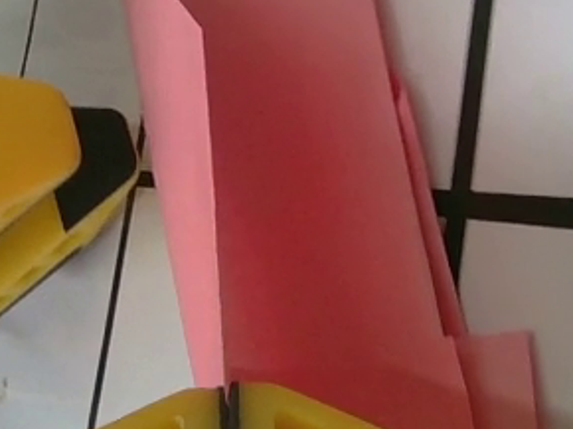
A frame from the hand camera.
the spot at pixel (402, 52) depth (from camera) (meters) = 0.127
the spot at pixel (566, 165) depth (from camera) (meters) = 0.102
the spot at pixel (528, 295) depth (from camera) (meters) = 0.104
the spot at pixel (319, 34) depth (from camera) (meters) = 0.139
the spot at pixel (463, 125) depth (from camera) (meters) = 0.115
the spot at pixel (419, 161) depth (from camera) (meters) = 0.120
